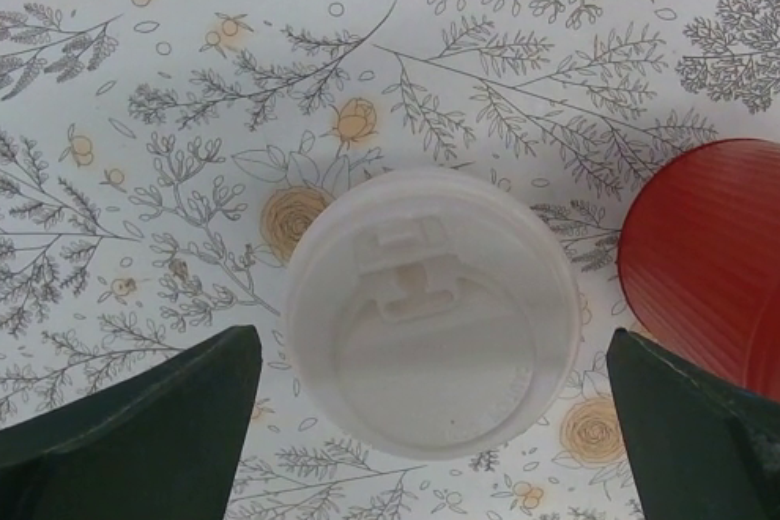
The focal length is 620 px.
**If the red cup stays put, which way does the white lid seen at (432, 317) go to reach it, right or left?**
right

**Is the white lid skinnier than 20 cm?**
yes

